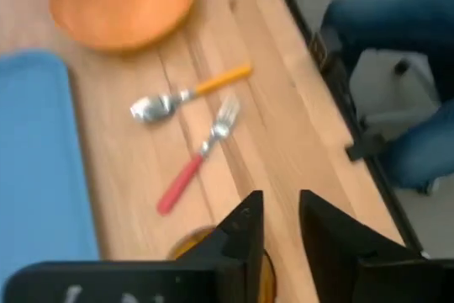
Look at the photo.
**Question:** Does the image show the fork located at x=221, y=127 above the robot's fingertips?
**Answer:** Yes.

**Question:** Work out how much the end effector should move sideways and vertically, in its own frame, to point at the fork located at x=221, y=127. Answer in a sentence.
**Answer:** Aligning the claw with the fork located at x=221, y=127 in the gripper's own frame takes 67 mm left and 47 mm down.

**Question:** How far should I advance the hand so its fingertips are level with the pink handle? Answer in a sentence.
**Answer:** Along the tool axis, the pink handle sits beyond the tool tip by 241 mm.

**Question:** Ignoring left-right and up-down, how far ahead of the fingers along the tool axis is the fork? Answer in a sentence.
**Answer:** The forward distance from the fingertips along the gripper's axis to the fork is 302 mm.

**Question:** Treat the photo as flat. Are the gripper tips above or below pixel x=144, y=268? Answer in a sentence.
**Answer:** In the photo, the gripper tips are above pixel x=144, y=268.

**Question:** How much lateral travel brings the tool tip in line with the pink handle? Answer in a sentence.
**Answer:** The lateral shift required before the jaws line up with the pink handle is 134 mm left.

